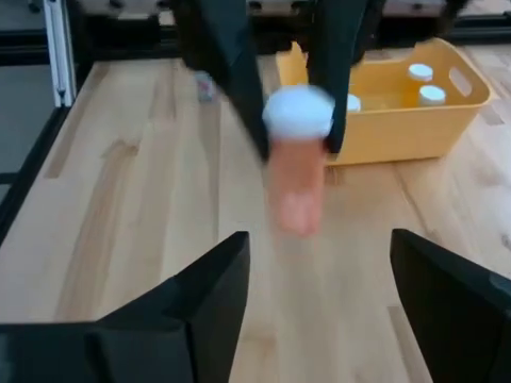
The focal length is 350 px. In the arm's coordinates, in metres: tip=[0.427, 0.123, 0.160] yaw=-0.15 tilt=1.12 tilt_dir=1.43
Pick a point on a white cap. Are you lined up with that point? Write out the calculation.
White cap: pixel (300, 105)
Going straight down, the gripper lands: below the image
Offset right in the image ≈ -0.009 m
Offset up in the image ≈ 0.043 m
Image right, in the arm's axes = (cos(yaw), sin(yaw)) = (cos(-0.15), sin(-0.15)) = (0.989, -0.149)
Image up, in the arm's axes = (-sin(yaw), cos(yaw)) = (0.149, 0.989)
Move = offset right · image right + offset up · image up = -0.009 · (0.989, -0.149) + 0.043 · (0.149, 0.989) = (-0.002, 0.044) m
Target = tip + move = (0.427, 0.123) + (-0.002, 0.044) = (0.425, 0.167) m
Distance to move = √((-0.002)² + 0.044²) = 0.044 m
Lined up (within 0.02 m)? 0.044 ≥ 0.02, so no
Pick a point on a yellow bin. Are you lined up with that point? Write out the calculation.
Yellow bin: pixel (397, 129)
Going straight down, the gripper lands: below the image
Offset right in the image ≈ 0.082 m
Offset up in the image ≈ 0.202 m
Image right, in the arm's axes = (cos(yaw), sin(yaw)) = (cos(-0.15), sin(-0.15)) = (0.989, -0.149)
Image up, in the arm's axes = (-sin(yaw), cos(yaw)) = (0.149, 0.989)
Move = offset right · image right + offset up · image up = 0.082 · (0.989, -0.149) + 0.202 · (0.149, 0.989) = (0.111, 0.188) m
Target = tip + move = (0.427, 0.123) + (0.111, 0.188) = (0.538, 0.311) m
Distance to move = √(0.111² + 0.188²) = 0.218 m
Lined up (within 0.02 m)? 0.218 ≥ 0.02, so no
